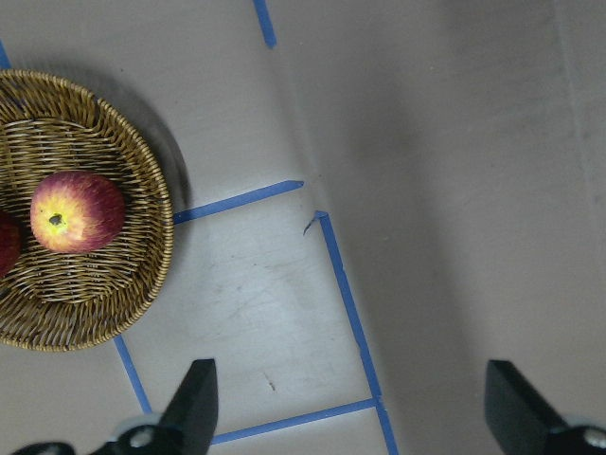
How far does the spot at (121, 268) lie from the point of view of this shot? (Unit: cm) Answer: 43.2cm
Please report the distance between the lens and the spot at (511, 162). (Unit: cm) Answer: 39.5cm
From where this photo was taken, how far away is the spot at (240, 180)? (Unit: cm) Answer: 41.0cm
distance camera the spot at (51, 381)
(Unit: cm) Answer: 46.0cm
